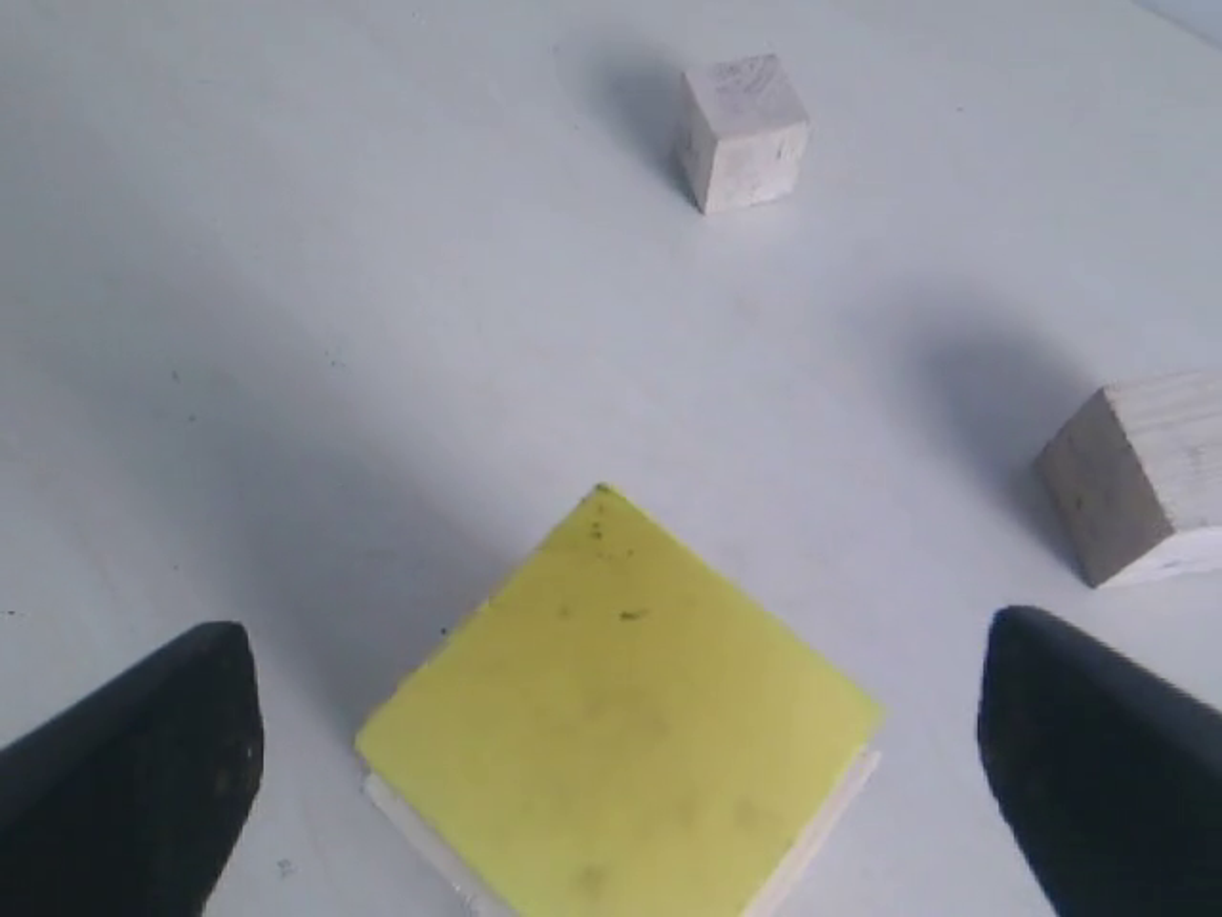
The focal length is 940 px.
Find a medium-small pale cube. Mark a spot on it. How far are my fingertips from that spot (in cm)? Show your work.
Where the fingertips would meet: pixel (620, 684), depth ≈ 12.0 cm
Medium-small pale cube: pixel (745, 132), depth ≈ 35.6 cm
Ahead = object depth - fingertip depth = 35.6 - 12.0 = 23.6 cm
Right of the fingertips ≈ 5.0 cm
Down from the fingertips ≈ -14.2 cm
Straight-line distance = √(ahead² + right² + down²) = √(23.6² + 5.0² + (-14.2)²) = 28.0 cm
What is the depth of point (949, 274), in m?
0.373
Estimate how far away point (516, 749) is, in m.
0.147
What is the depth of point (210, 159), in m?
0.390
